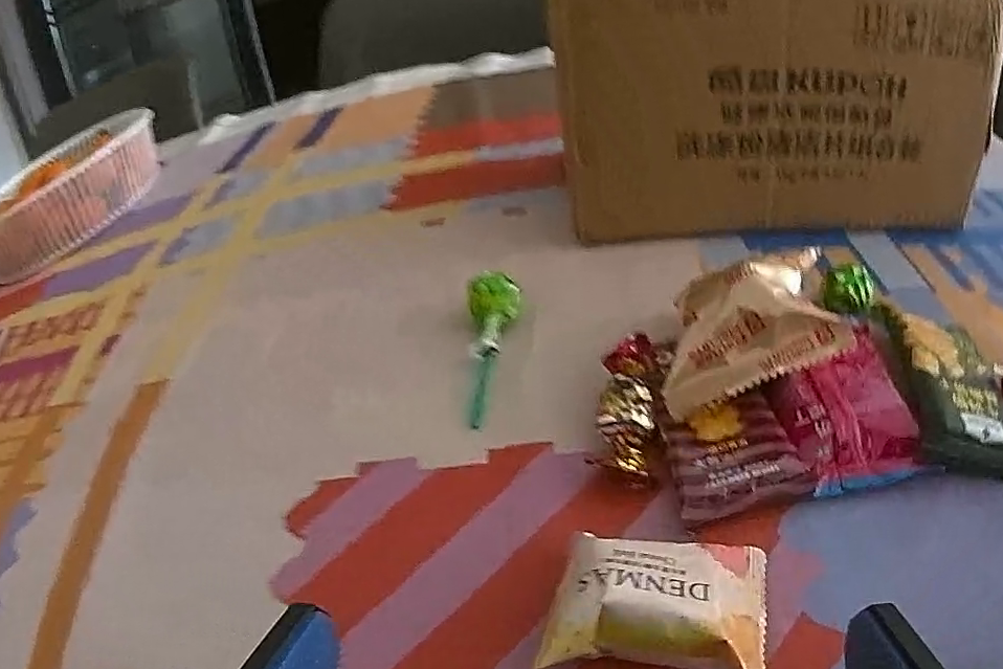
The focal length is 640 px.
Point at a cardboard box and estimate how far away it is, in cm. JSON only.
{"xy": [776, 94], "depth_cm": 26.7}
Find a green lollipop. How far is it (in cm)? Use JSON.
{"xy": [490, 325], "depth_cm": 27.2}
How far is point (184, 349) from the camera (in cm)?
30.6
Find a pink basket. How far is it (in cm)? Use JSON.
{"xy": [64, 188], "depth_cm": 40.9}
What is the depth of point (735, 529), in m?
0.205
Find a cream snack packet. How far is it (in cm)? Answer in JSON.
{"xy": [655, 607], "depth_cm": 15.9}
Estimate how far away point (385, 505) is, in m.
0.223
